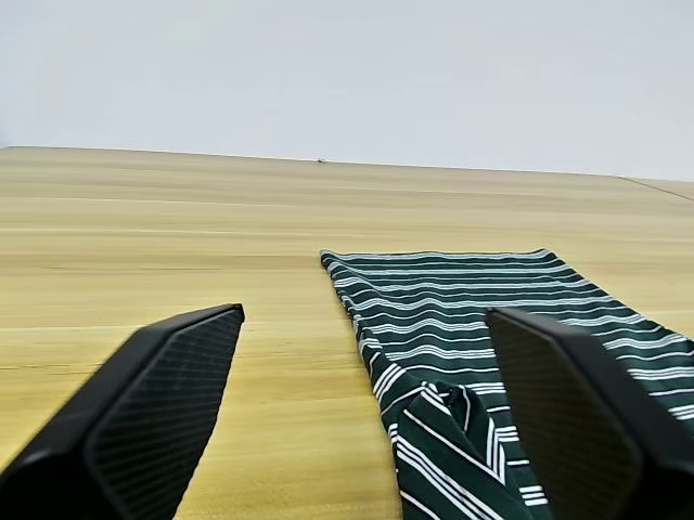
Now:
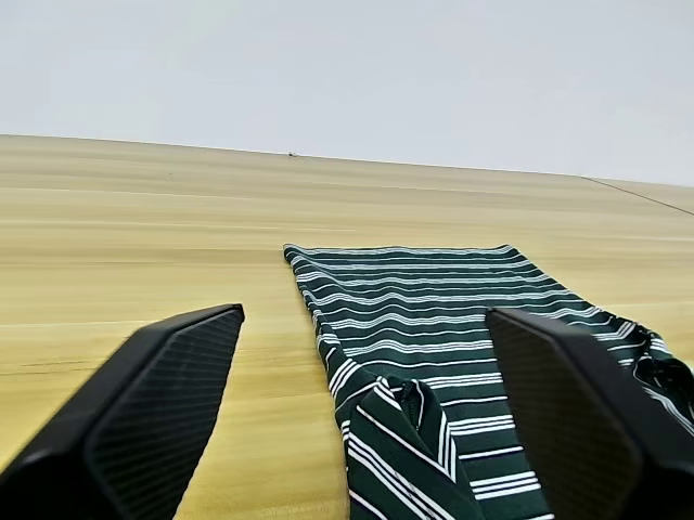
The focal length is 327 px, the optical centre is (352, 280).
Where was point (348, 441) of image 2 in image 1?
[397, 444]
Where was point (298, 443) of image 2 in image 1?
[347, 444]
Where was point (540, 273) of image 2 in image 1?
[580, 278]
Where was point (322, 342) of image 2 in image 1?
[366, 347]
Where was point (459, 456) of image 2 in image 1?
[507, 462]
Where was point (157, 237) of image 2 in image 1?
[202, 244]
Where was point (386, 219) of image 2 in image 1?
[417, 224]
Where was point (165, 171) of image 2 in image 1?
[204, 180]
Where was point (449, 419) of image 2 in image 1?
[496, 425]
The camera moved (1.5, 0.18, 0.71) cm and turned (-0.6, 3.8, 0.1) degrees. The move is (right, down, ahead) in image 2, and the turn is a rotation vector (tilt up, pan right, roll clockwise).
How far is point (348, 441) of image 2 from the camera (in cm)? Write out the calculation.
Same point in image 1: (397, 444)
Lens distortion: small
Corrected for the turn = (397, 444) rotated by (0.6, -3.8, -0.1) degrees = (375, 439)
Parallax in x = 375 − 348 = 27 px
Pixels from centre = 375 − 352 = 23 px
Depth = (focal length × move right − pixels from centre × move ahead) ÷ parallax = (327 × 1.5 − 23 × 0.71) ÷ 27 = (490.5 − 16.33) ÷ 27 = 474.17 ÷ 27 = 17.6 cm
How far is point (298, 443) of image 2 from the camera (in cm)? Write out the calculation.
Same point in image 1: (347, 444)
Lens distortion: small
Corrected for the turn = (347, 444) rotated by (0.6, -3.8, -0.1) degrees = (326, 440)
Parallax in x = 326 − 298 = 28 px
Pixels from centre = 326 − 352 = -26 px
Depth = (focal length × move right − pixels from centre × move ahead) ÷ parallax = (327 × 1.5 − (-26) × 0.71) ÷ 28 = (490.5 − (-18.46)) ÷ 28 = 508.96 ÷ 28 = 18.2 cm
